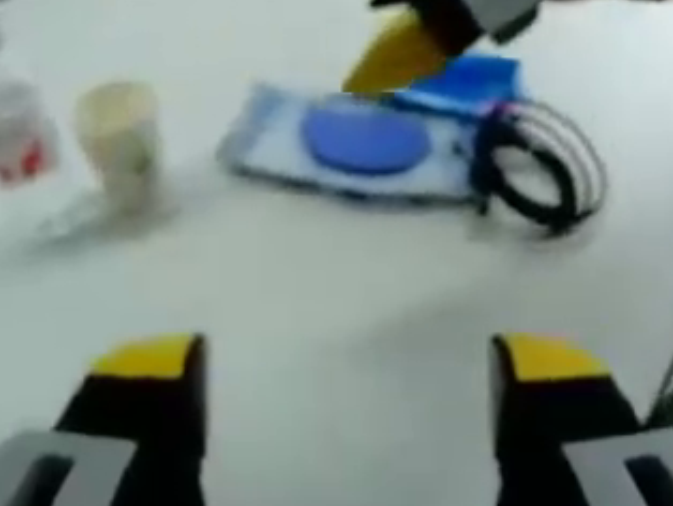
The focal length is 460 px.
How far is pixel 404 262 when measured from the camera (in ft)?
0.986

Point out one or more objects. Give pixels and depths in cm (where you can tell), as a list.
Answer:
- paper cup [121, 144]: 27.2 cm
- blue disc [365, 142]: 36.2 cm
- small clear bottle [9, 125]
- round white table [283, 290]: 28.8 cm
- coiled black cable [541, 168]

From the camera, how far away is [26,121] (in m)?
0.233

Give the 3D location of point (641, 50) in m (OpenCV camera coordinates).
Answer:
(0.460, -0.274, 0.519)

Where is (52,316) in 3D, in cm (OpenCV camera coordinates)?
(-18.9, 5.3, 26.6)

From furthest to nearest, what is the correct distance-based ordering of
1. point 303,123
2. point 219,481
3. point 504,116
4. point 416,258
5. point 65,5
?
point 65,5
point 303,123
point 504,116
point 416,258
point 219,481

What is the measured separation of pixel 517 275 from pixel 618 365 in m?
0.094

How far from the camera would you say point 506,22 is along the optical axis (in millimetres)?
167

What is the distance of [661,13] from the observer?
0.639m

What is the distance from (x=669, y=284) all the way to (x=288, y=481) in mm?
287

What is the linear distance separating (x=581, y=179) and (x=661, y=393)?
0.654 ft

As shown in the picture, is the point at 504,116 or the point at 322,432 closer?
the point at 322,432

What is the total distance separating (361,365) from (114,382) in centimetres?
17.8

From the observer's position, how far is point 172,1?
612mm

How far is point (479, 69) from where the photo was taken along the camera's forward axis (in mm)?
389

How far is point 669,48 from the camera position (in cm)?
53.2

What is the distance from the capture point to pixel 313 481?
0.699ft

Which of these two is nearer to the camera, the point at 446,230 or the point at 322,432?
the point at 322,432
